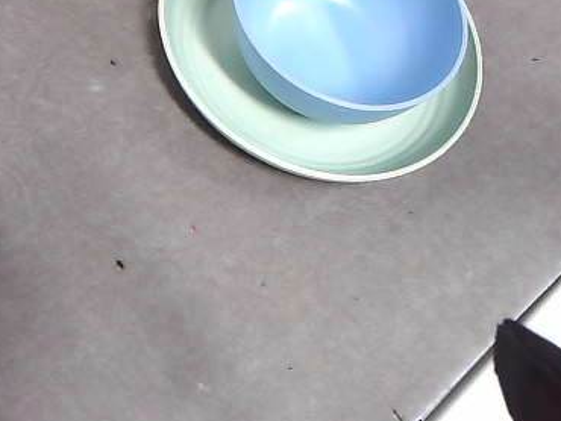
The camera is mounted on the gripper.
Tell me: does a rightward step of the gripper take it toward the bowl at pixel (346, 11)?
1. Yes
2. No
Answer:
1.
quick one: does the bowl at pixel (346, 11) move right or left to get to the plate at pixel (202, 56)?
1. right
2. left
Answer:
2.
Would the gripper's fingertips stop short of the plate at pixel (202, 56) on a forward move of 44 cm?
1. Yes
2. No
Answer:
2.
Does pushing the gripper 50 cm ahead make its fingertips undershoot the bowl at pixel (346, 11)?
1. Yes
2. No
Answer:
2.
